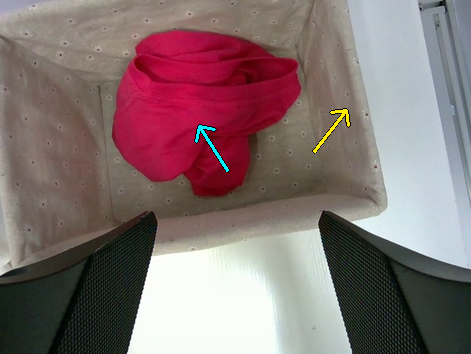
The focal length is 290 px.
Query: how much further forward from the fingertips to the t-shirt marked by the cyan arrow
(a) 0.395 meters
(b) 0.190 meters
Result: (b)
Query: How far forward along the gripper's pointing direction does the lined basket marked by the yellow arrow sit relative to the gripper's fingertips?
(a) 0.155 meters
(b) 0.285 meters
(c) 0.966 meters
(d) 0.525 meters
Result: (a)
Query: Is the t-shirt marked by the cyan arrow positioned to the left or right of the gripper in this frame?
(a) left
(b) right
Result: (a)
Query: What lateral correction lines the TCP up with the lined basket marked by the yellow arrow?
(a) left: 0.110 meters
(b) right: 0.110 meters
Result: (b)
